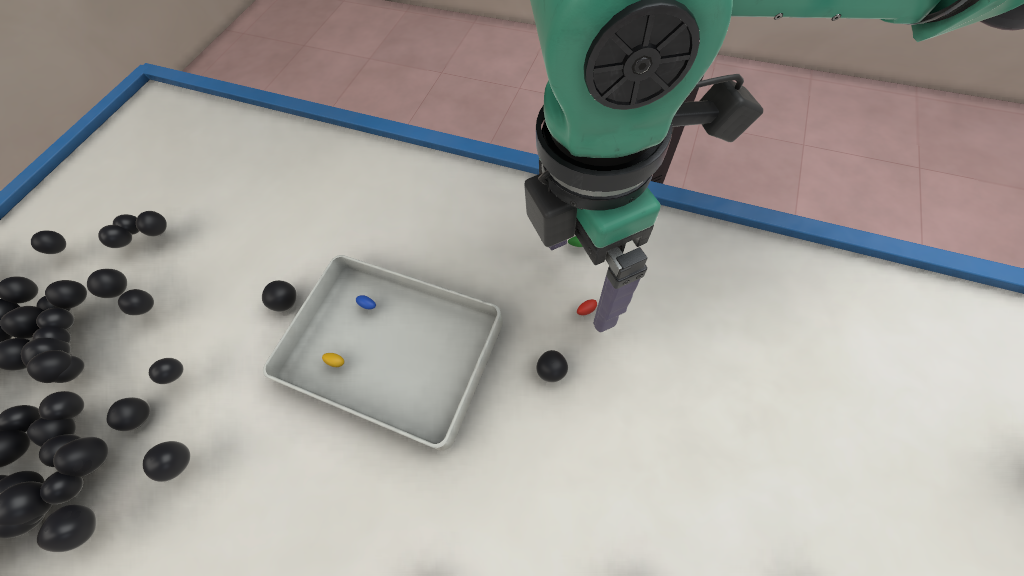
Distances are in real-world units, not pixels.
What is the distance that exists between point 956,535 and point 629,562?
0.234 m

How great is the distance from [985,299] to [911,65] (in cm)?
161.3

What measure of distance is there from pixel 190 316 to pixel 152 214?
0.117 m

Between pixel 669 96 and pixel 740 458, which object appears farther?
pixel 740 458

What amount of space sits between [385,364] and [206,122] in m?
0.445

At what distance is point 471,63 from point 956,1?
173.2cm

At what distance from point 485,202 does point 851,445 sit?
0.393m

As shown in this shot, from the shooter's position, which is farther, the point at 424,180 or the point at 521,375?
the point at 424,180

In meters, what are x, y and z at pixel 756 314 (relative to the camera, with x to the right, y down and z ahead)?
(0.225, 0.024, 0.383)

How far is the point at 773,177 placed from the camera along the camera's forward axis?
1349 mm

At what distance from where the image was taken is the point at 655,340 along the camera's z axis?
37.9 cm

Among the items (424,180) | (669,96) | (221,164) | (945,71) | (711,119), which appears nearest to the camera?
(669,96)

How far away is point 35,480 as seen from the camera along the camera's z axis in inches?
13.05

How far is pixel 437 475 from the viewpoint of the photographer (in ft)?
1.122

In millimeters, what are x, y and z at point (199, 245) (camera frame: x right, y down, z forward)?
(-349, -47, 465)

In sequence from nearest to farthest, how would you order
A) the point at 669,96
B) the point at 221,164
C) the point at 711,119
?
the point at 669,96 → the point at 711,119 → the point at 221,164

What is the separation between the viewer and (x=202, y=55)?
6.128ft

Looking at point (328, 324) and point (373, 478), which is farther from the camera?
point (328, 324)

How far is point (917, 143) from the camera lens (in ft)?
4.486

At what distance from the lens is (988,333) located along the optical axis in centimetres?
36.0

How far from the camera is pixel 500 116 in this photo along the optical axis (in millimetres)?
1562

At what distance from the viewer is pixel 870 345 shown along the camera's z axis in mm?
363

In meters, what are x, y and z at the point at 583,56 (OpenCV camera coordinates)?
(0.025, -0.082, 0.148)
